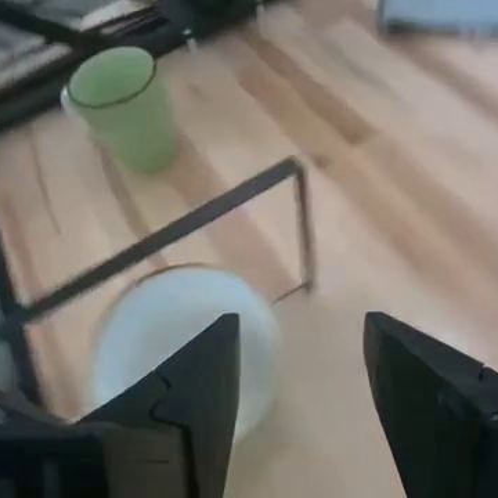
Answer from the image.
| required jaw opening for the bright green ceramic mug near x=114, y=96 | 8.4 centimetres. |
